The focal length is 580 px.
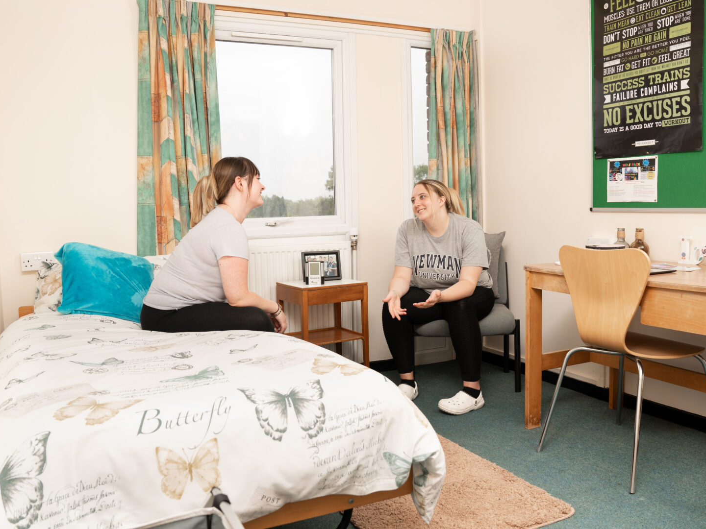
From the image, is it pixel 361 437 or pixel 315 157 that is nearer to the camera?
pixel 361 437

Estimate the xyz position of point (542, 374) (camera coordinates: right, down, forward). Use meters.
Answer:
(1.01, 0.59, 3.09)

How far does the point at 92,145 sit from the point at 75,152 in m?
0.09

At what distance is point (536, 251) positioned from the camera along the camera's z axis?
3435mm

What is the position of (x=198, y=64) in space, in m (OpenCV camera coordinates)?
(-0.82, -1.07, 3.13)

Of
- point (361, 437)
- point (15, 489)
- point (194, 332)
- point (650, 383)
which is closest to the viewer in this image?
point (15, 489)

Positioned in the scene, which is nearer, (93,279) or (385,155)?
(93,279)

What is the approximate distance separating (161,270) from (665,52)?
7.97ft

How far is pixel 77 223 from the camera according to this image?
3001 mm

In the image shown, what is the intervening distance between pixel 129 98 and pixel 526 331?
2.33 meters

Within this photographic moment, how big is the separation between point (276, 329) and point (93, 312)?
77cm

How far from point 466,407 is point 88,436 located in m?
2.05

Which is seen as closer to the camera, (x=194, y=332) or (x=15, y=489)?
(x=15, y=489)

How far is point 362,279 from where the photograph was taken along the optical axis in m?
3.66

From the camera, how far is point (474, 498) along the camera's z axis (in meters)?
1.96

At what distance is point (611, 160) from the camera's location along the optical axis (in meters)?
2.90

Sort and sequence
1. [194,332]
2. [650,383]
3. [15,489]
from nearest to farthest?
[15,489] < [194,332] < [650,383]

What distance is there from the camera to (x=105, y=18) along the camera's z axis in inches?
119

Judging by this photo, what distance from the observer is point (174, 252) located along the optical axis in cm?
240

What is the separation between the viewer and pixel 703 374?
2328 mm

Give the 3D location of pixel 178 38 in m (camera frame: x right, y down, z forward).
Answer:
(-0.92, -1.19, 3.09)

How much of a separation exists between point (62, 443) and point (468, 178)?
121 inches

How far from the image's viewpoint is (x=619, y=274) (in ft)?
6.82
